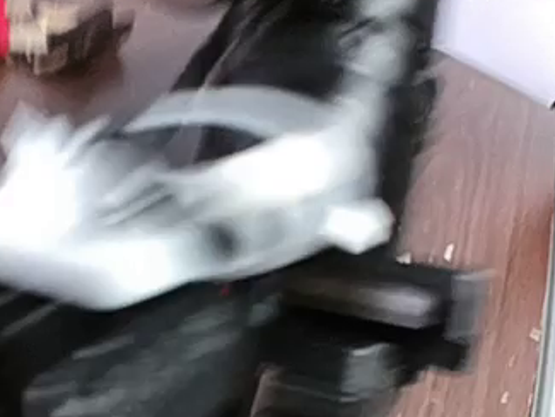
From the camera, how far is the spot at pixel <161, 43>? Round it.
Around 44 centimeters
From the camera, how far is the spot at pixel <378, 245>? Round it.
Around 12 centimeters
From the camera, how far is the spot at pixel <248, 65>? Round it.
Around 13 centimeters
